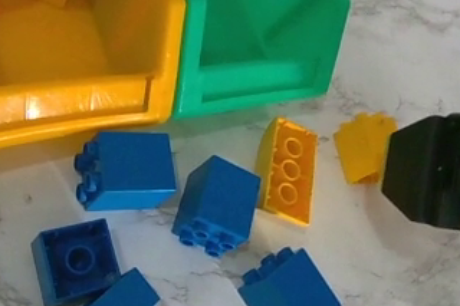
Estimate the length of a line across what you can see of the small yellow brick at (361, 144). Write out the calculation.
Actual span: about 5.0 cm
Opposite edges: (351, 183), (370, 113)
Span in the image = sqrt((370 - 351)^2 + (183 - 113)^2) = 73 px
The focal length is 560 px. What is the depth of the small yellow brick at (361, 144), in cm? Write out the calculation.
Distance = focal length * actual span / span in the image = 560 * 5.0 / 73 = 38.4 cm
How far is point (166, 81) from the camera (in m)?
0.290
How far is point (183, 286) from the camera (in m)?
0.297
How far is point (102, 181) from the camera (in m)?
0.267
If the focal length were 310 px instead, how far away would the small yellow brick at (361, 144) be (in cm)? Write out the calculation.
Distance = focal length * actual span / span in the image = 310 * 5.0 / 73 = 21.2 cm
